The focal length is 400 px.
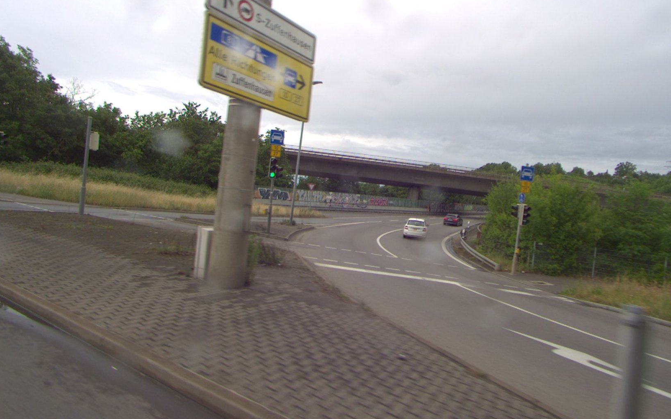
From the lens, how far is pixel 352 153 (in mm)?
78650

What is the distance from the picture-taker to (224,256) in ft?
21.2

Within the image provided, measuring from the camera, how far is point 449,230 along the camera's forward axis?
135ft

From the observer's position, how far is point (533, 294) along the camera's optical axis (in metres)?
12.4

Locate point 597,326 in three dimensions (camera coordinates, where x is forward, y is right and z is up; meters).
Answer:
(8.27, 5.59, -2.41)

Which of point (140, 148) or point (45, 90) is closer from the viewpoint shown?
point (140, 148)

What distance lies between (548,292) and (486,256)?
27.2 ft

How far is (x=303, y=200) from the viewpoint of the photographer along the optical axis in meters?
56.5

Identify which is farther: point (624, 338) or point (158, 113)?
point (158, 113)

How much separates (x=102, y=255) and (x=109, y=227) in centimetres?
459

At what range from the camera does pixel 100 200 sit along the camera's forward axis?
22546 mm

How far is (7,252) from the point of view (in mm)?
7013

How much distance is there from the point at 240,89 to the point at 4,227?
723 cm

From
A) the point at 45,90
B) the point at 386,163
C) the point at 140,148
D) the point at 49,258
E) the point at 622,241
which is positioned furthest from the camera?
the point at 386,163

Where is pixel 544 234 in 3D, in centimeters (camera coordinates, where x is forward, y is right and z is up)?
(1783, 953, -107)

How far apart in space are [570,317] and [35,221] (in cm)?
1383

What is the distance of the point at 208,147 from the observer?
46801 mm

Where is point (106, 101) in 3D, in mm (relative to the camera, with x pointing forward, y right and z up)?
(47682, -25944, 11787)

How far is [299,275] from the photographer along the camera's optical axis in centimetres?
848

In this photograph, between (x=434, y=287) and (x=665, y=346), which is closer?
(x=665, y=346)

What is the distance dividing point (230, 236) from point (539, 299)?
31.1ft

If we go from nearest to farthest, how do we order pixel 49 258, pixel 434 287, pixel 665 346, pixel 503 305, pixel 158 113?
pixel 49 258
pixel 665 346
pixel 503 305
pixel 434 287
pixel 158 113

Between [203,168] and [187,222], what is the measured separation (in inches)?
1165
